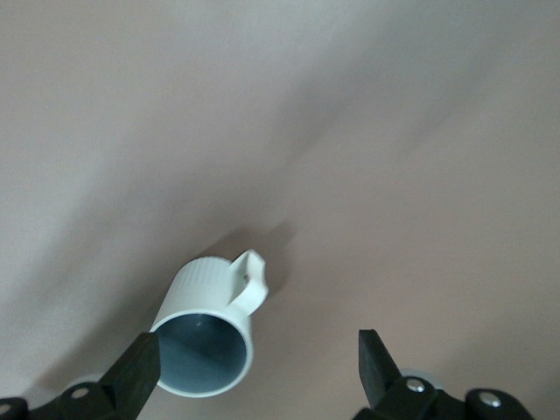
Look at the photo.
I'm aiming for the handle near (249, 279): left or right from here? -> Left, as far as I can tell.
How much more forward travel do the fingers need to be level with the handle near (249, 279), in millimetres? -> About 100 millimeters, forward only.
